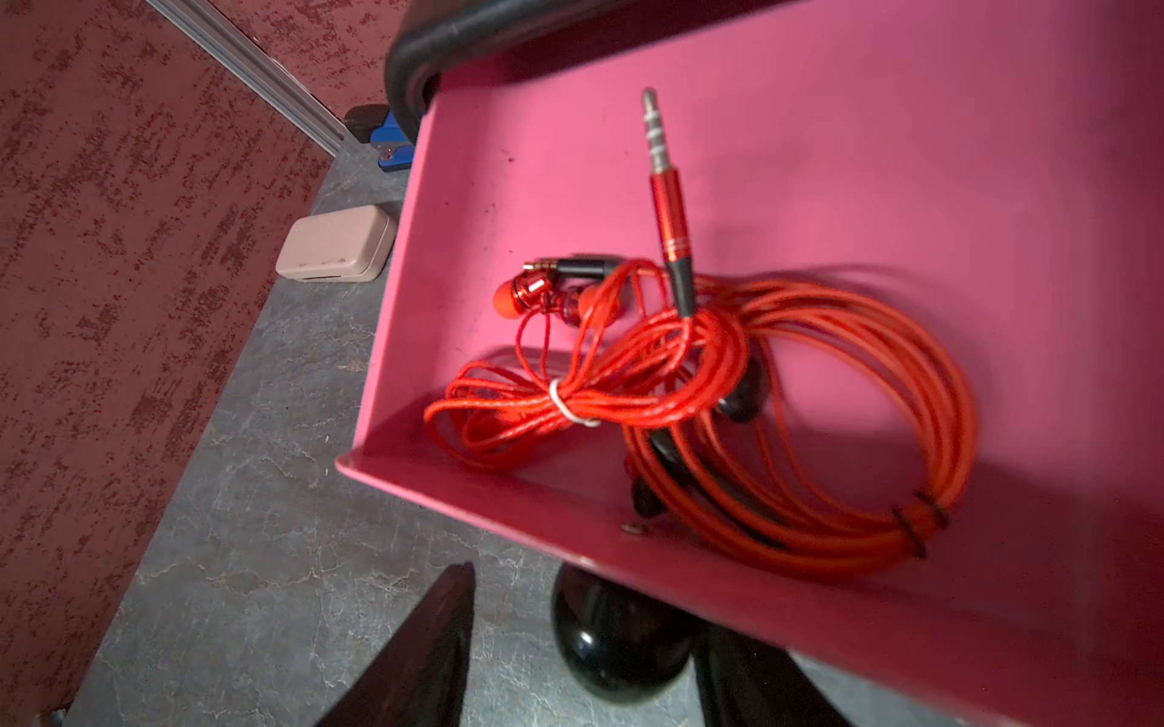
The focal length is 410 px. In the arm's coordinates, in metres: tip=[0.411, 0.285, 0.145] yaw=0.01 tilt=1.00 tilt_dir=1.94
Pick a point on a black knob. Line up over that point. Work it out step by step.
Black knob: at (619, 641)
Where the gripper would land: (576, 588)
Error right in the picture ~ 0.016 m
Error up in the picture ~ -0.007 m
Picture right, in the arm's axes = (cos(yaw), sin(yaw)) = (cos(0.01), sin(0.01)) = (1.000, 0.010)
Picture up, in the arm's axes = (-sin(yaw), cos(yaw)) = (-0.010, 1.000)
Move = error right * picture right + error up * picture up = 0.016 * (1.000, 0.010) + (-0.007) * (-0.010, 1.000) = (0.016, -0.007) m
New position = tip + move = (0.411, 0.285) + (0.016, -0.007) = (0.427, 0.278) m
Length of the move = sqrt(0.016**2 + (-0.007)**2) = 0.017 m
Lined up before the move (within 0.02 m)? 0.017 < 0.02, so yes
